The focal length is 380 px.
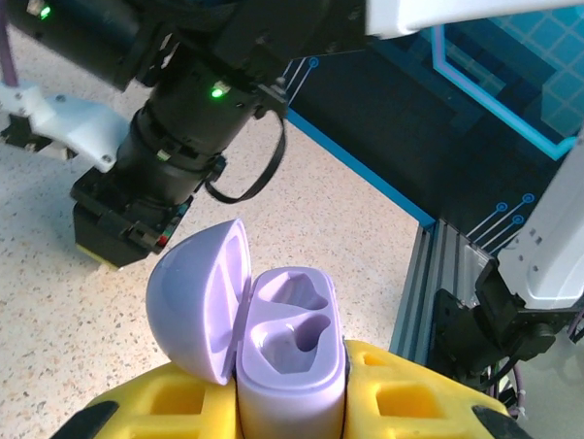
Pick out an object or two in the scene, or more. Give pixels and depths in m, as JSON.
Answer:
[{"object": "round lilac-purple plastic charging case", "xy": [290, 365], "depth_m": 0.071}]

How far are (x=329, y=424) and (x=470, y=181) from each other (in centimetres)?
69.5

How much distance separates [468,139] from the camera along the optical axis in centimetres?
64.9

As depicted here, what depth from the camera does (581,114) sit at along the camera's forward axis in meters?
0.573

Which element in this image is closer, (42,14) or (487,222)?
(42,14)

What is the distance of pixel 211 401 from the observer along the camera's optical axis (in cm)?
6.2

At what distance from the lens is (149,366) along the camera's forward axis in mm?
283

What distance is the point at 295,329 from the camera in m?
0.079

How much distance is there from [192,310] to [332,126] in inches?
27.71

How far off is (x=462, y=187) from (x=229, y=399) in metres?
0.707

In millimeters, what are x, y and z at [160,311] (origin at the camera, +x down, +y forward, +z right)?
(16, 64, -22)

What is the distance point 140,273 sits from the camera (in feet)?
1.087

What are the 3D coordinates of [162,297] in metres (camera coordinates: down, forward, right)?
(0.014, 0.065, -0.022)

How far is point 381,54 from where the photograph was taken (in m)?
0.642

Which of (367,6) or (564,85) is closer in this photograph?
(367,6)

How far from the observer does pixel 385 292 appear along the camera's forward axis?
48.9 cm

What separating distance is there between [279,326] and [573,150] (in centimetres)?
31.5

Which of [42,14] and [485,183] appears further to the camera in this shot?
[485,183]
